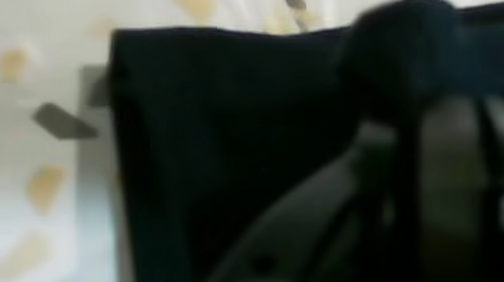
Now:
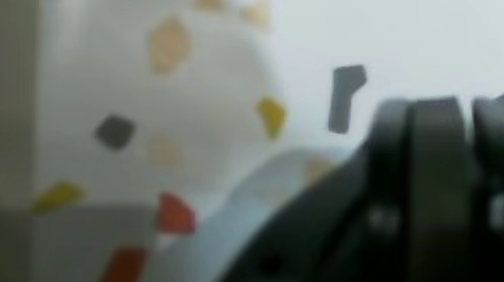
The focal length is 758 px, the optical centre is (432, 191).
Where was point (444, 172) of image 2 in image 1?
on the gripper
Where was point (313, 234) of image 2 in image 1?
on the gripper
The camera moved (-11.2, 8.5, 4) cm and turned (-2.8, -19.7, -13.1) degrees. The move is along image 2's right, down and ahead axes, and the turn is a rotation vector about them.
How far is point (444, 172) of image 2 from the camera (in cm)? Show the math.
In image 1: it moves with the camera, so can't triangulate
Estimated depth: about 10.2 cm
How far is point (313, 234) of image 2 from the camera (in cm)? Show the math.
In image 1: it moves with the camera, so can't triangulate
Estimated depth: about 9.3 cm
